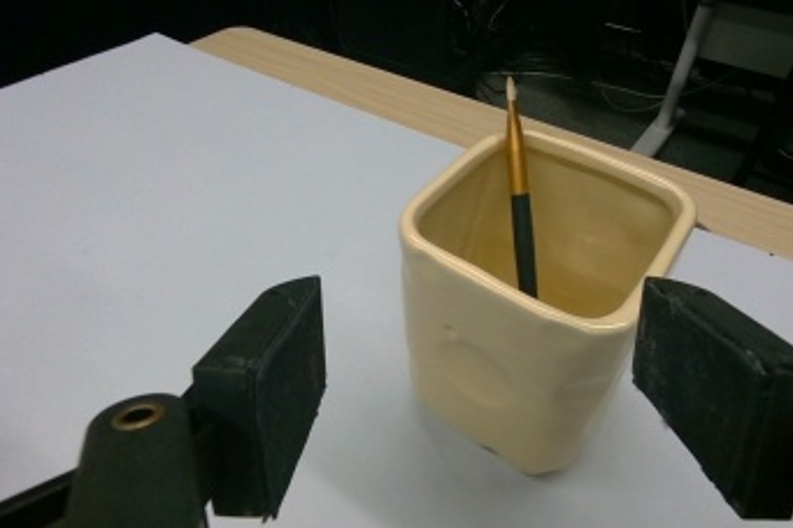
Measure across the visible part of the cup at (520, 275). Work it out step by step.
Physical size ≈ 12.5 cm
Edges: (448, 422), (584, 146)
Size in pixels = √((584 - 448)² + (422 - 146)²) = 308 px
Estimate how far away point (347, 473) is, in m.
0.220
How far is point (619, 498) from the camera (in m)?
0.212
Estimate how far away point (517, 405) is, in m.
0.176
